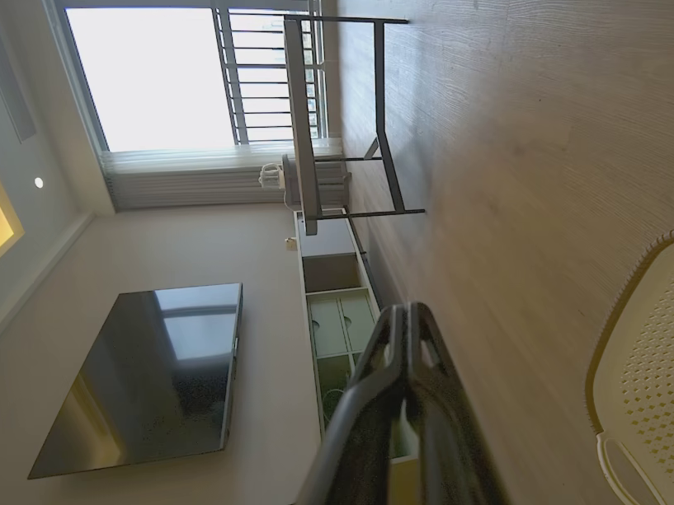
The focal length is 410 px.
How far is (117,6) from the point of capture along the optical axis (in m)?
3.010

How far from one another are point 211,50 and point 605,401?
11.428 ft

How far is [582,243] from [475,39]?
645 millimetres

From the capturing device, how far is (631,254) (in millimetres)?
544

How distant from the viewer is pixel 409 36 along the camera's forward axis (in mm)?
1545

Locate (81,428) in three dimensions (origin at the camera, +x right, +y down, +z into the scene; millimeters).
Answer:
(-898, 626, 1574)

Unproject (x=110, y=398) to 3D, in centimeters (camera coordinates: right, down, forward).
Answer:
(-85.1, 55.6, 168.4)

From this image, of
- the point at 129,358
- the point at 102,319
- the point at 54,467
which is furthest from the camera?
the point at 102,319

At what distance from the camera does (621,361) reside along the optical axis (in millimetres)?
405

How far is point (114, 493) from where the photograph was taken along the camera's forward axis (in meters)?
1.468

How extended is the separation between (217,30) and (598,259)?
3281 millimetres

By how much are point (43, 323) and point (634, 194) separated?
2573 mm

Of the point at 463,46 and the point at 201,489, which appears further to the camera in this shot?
the point at 201,489

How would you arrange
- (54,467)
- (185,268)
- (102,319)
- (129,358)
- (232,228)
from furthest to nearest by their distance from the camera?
(232,228) → (185,268) → (102,319) → (129,358) → (54,467)

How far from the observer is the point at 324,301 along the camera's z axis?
200.1 centimetres

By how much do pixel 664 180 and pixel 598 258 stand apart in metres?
0.179

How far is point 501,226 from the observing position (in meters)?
0.952

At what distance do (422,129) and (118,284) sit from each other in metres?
1.947

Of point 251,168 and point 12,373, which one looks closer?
point 12,373

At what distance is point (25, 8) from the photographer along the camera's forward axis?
2.641 m

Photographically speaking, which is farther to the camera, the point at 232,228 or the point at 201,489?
the point at 232,228

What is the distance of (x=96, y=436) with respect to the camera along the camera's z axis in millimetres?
1547

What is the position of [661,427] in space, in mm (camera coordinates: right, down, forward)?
(375, 207, 418)
